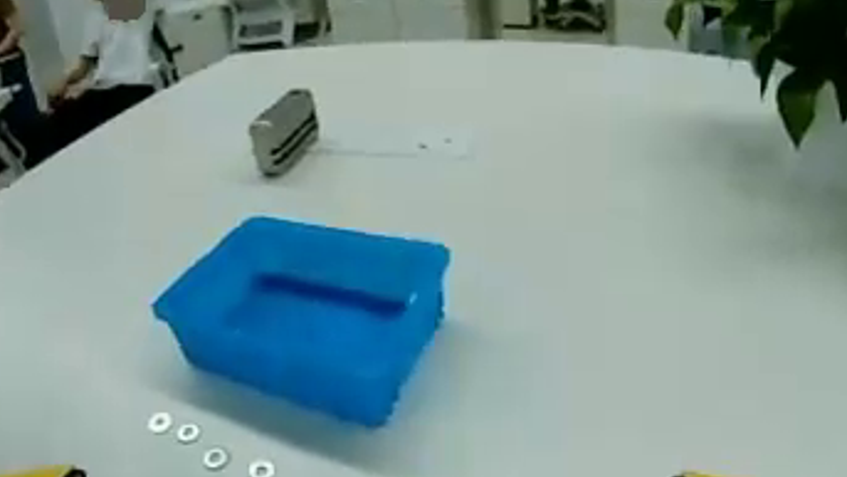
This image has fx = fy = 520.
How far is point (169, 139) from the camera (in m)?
0.932
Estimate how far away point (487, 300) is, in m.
0.402
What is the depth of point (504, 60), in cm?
105.8
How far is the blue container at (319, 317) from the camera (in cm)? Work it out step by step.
Real size ≈ 12.5 cm
Edges: (270, 391), (325, 227)
Apparent size = √((325 - 270)² + (391 - 227)²) = 173 px
Depth = focal length · real size / apparent size = 520 · 12.5 / 173 = 37.6 cm
